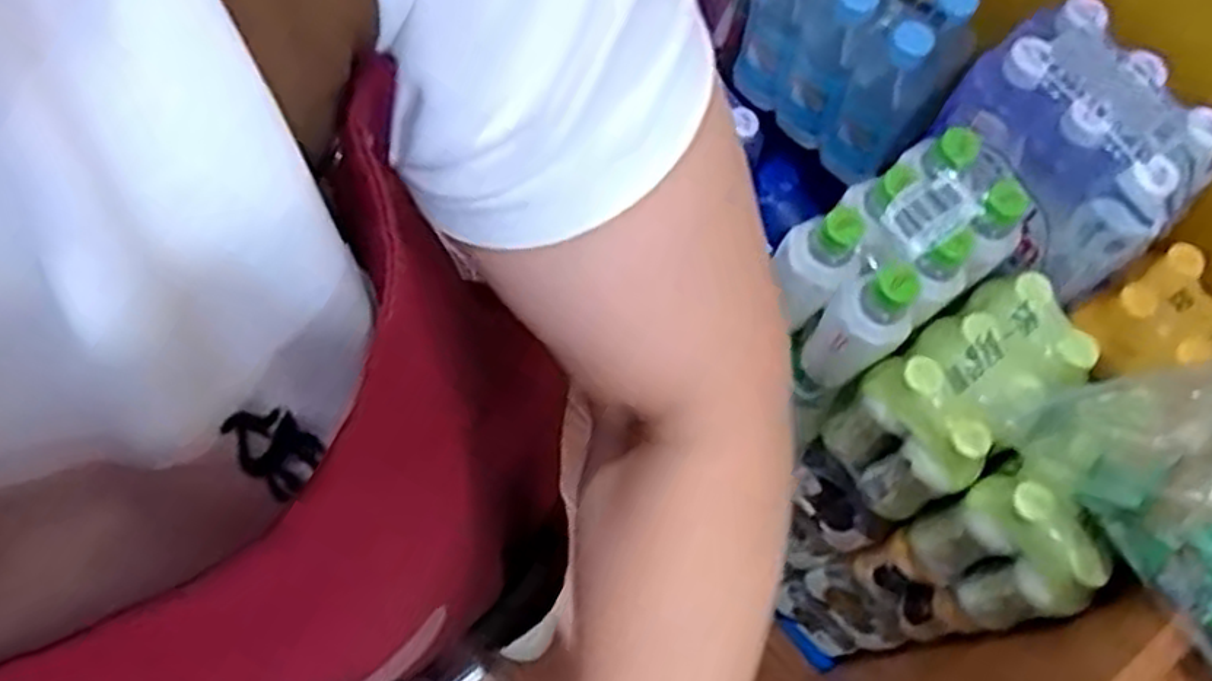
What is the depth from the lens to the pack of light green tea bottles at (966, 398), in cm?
75.4
